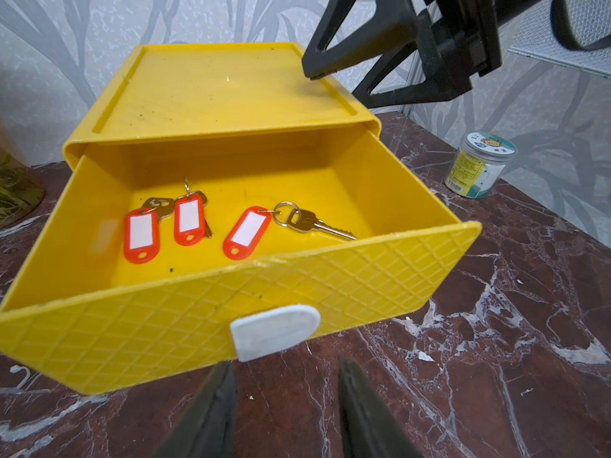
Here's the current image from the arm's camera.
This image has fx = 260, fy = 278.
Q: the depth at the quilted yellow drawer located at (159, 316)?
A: 9.3 cm
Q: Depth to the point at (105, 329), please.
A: 8.8 cm
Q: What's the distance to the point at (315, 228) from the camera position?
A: 19.5 cm
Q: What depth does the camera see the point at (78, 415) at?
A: 22.7 cm
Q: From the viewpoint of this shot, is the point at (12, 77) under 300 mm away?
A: no
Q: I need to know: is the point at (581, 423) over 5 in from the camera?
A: yes
